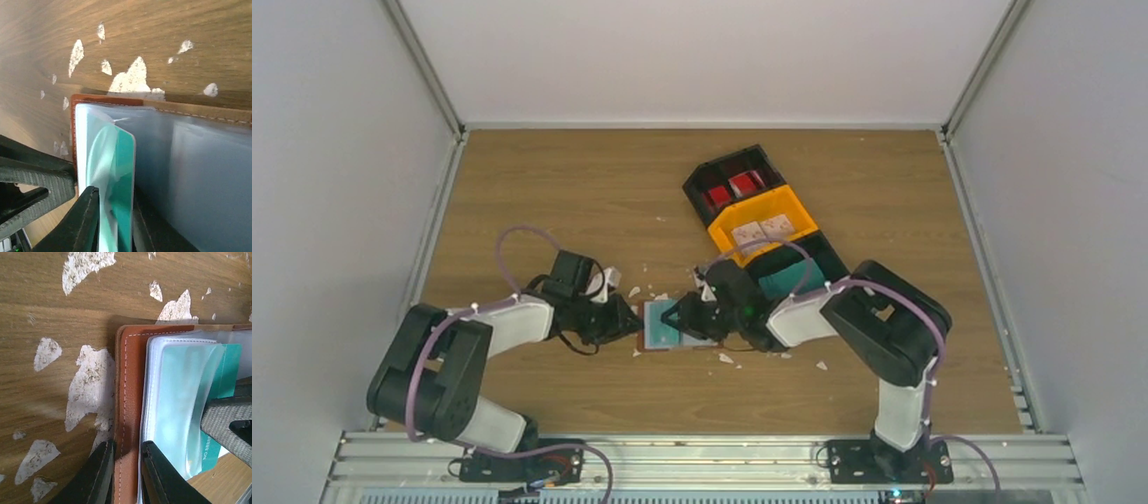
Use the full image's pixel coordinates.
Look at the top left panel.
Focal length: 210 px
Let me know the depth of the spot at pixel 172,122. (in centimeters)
7.8 centimeters.

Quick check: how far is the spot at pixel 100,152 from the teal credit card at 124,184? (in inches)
1.0 inches.

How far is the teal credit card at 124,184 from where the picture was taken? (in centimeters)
8.2 centimeters.

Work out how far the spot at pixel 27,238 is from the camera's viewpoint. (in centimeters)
32.5 centimeters.

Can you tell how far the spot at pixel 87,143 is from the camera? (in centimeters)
11.5 centimeters.

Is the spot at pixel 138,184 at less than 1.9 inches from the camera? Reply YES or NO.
NO.

